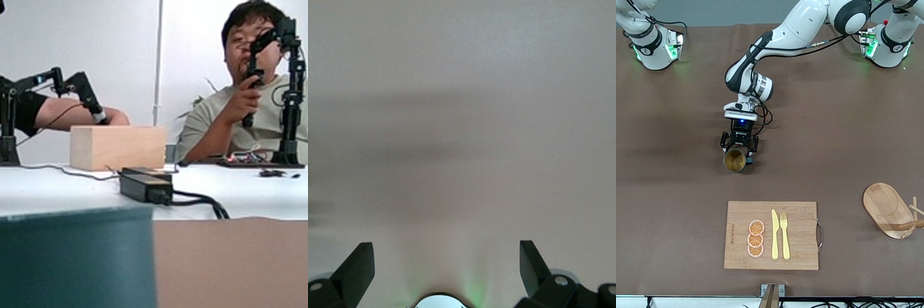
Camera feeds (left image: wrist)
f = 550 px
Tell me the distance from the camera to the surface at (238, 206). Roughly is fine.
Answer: 826 millimetres
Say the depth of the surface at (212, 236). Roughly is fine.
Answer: 589 millimetres
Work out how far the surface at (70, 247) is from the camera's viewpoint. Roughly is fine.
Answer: 110 millimetres
